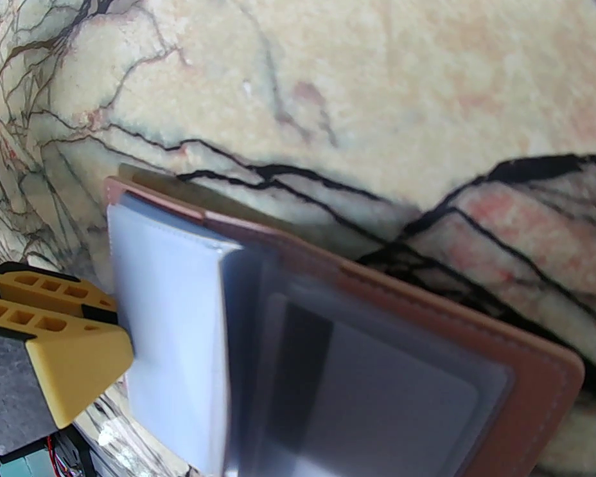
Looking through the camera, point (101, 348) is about 5.2 inches away.
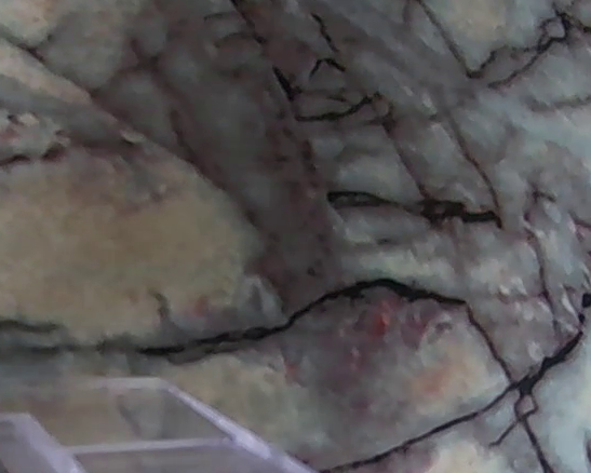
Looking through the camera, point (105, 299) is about 4.9 inches away.
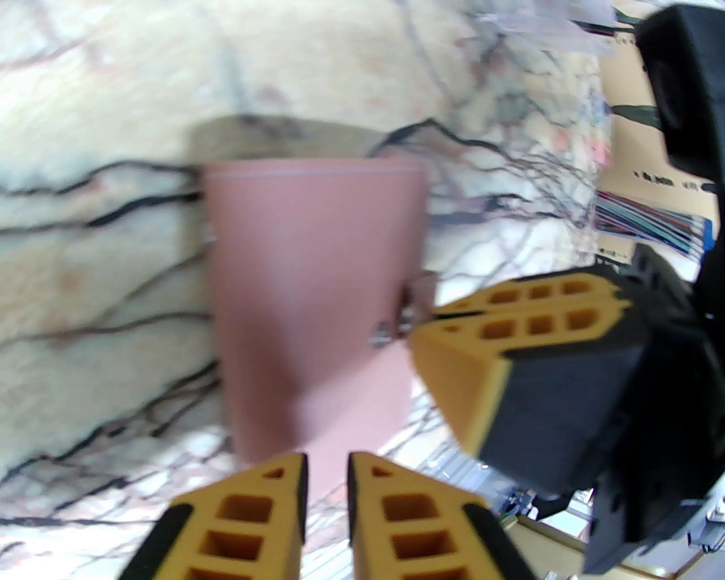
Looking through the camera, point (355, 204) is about 3.7 inches away.
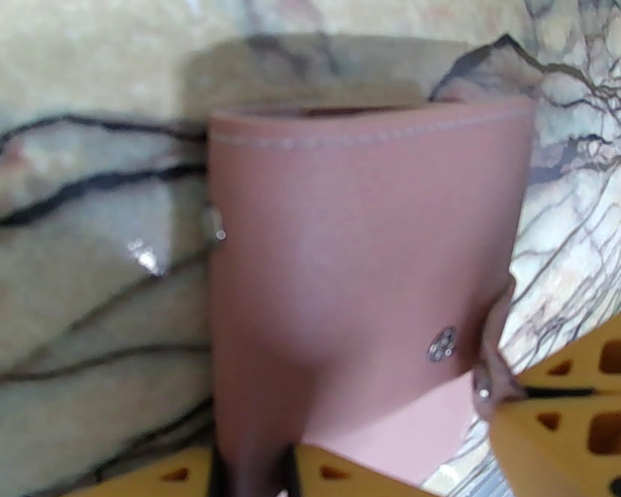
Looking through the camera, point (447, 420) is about 5.2 inches away.
